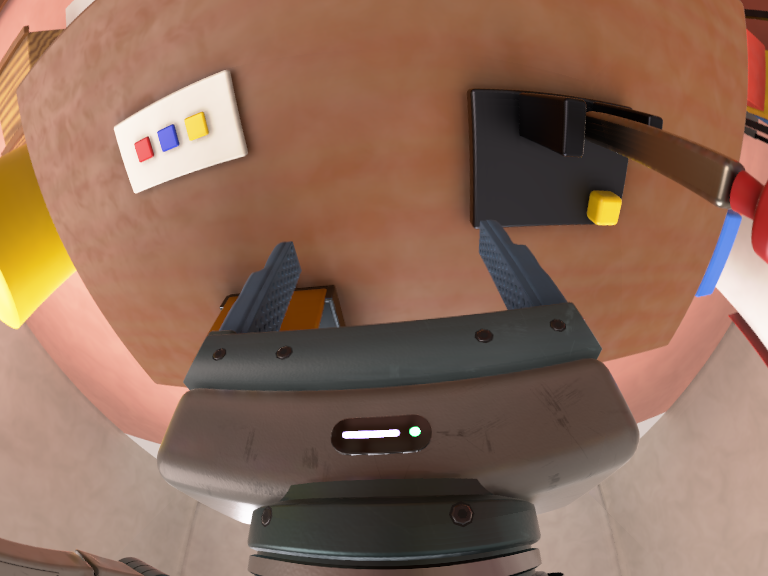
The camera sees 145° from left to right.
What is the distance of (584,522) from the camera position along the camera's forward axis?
3119mm

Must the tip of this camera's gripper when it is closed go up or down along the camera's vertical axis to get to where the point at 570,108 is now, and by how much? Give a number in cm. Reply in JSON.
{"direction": "up", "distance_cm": 7.6}

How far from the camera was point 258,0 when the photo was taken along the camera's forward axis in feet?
0.48

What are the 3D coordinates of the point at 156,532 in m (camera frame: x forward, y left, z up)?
(2.780, 3.720, -3.998)

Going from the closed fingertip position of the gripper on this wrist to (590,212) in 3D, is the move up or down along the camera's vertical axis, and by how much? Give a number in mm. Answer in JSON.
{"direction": "up", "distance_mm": 45}

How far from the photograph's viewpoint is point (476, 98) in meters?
0.19

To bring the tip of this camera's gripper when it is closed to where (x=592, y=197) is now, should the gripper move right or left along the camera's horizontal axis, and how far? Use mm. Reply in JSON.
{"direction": "right", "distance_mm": 182}

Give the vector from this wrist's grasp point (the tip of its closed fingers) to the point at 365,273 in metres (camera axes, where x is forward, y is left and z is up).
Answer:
(0.140, 0.020, -0.009)

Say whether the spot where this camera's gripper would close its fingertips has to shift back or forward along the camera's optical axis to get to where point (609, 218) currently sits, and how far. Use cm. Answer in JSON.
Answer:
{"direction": "forward", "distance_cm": 4.9}

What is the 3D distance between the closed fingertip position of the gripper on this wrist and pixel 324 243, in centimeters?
13.5

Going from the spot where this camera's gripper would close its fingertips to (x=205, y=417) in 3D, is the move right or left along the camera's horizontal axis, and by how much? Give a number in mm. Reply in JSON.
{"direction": "left", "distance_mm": 43}

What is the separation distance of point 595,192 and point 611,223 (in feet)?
0.10

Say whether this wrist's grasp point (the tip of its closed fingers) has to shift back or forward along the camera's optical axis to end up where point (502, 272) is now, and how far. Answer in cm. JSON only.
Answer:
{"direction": "back", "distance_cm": 3.6}

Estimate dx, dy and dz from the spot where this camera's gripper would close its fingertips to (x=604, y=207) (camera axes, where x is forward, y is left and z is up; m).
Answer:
(0.044, -0.187, 0.046)

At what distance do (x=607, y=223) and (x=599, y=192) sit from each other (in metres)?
0.03

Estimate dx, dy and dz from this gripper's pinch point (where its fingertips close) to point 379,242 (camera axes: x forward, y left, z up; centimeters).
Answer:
(11.9, 0.6, 1.9)

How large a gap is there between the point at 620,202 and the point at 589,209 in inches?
1.23

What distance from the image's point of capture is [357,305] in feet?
1.07

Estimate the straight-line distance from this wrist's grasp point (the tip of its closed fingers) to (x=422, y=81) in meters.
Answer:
0.14

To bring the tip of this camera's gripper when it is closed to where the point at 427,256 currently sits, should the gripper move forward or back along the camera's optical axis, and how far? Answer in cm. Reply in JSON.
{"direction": "forward", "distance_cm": 12.7}
